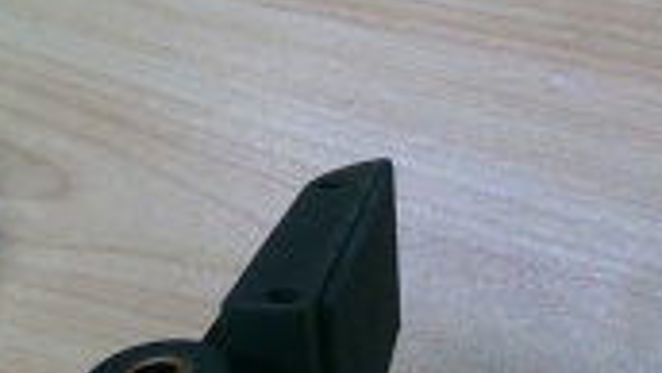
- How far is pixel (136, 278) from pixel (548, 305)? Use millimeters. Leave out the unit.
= 65
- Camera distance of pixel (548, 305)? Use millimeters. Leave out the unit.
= 123
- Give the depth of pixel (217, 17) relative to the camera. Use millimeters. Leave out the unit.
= 170
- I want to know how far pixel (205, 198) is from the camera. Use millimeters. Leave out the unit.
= 148
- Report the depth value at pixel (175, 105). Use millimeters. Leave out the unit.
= 160
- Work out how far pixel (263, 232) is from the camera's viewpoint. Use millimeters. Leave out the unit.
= 142
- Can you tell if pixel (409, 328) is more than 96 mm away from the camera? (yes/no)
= Yes.
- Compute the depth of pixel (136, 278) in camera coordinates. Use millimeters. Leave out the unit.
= 143
